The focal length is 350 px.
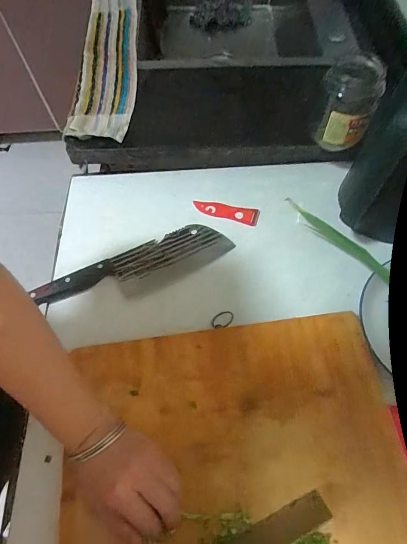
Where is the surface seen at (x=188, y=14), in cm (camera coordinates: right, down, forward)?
(-4.3, -72.8, 100.3)

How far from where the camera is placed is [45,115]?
149.7 centimetres

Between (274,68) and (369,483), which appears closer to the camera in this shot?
(369,483)

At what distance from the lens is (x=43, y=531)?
1.283 ft

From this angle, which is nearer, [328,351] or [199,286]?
[328,351]

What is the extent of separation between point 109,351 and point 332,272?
321 millimetres

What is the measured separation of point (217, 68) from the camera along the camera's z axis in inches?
24.87

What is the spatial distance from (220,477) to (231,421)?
0.188 feet

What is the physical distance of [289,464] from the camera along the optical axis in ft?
1.259

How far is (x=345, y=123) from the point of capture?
48.1 centimetres

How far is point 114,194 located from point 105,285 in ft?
0.559

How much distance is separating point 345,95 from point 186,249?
11.84 inches

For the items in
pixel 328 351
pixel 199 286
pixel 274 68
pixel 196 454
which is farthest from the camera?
pixel 274 68

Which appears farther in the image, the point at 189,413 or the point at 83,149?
the point at 83,149

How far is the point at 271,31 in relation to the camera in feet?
3.430

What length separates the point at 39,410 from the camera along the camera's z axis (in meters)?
0.342

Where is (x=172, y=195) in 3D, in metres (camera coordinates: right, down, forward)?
(-0.052, -0.126, 0.587)

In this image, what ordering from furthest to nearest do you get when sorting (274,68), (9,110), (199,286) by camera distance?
1. (9,110)
2. (274,68)
3. (199,286)

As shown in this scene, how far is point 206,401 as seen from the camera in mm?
417

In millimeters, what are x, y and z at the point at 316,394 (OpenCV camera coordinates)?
(131, 142, 412)

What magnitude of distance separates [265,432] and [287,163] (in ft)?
1.400

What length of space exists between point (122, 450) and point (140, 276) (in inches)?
9.36

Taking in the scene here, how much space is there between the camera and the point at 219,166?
60.5 centimetres
